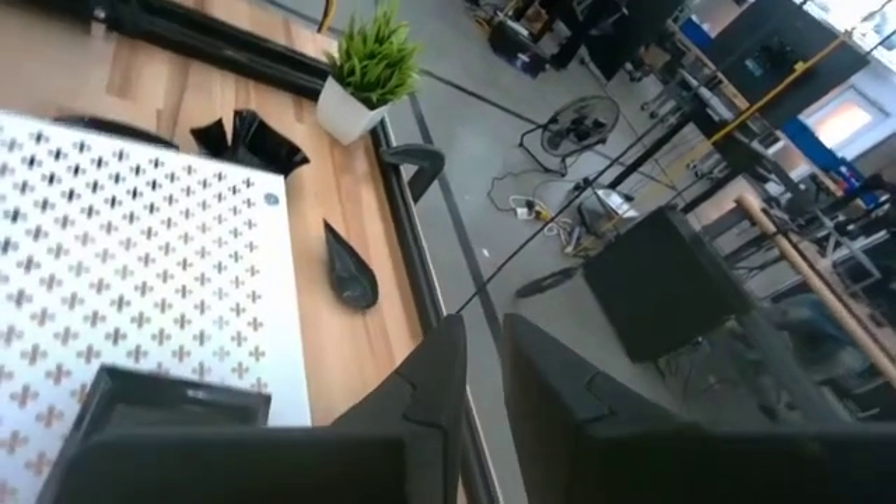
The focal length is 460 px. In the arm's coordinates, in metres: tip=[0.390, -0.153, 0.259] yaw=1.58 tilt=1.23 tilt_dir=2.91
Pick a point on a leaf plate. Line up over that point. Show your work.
Leaf plate: at (352, 270)
Going straight down, the gripper lands at: (291, 493)
Offset right in the image ≈ 0.043 m
Offset up in the image ≈ 0.245 m
Image right, in the arm's axes = (cos(yaw), sin(yaw)) = (cos(1.58), sin(1.58)) = (-0.009, 1.000)
Image up, in the arm's axes = (-sin(yaw), cos(yaw)) = (-1.000, -0.009)
Move = offset right × image right + offset up × image up = 0.043 × (-0.009, 1.000) + 0.245 × (-1.000, -0.009) = (-0.245, 0.041) m
New position = tip + move = (0.390, -0.153) + (-0.245, 0.041) = (0.145, -0.112) m
Length of the move = √((-0.245)² + 0.041²) = 0.248 m
Already lined up (within 0.02 m)? 0.248 ≥ 0.02, so no
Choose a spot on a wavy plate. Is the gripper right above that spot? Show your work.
Wavy plate: at (254, 140)
Going straight down, the gripper lands at: (291, 493)
Offset right in the image ≈ -0.091 m
Offset up in the image ≈ 0.353 m
Image right, in the arm's axes = (cos(yaw), sin(yaw)) = (cos(1.58), sin(1.58)) = (-0.009, 1.000)
Image up, in the arm's axes = (-sin(yaw), cos(yaw)) = (-1.000, -0.009)
Move = offset right × image right + offset up × image up = -0.091 × (-0.009, 1.000) + 0.353 × (-1.000, -0.009) = (-0.352, -0.094) m
New position = tip + move = (0.390, -0.153) + (-0.352, -0.094) = (0.038, -0.247) m
Length of the move = √((-0.352)² + (-0.094)²) = 0.364 m
Lined up (within 0.02 m)? 0.364 ≥ 0.02, so no
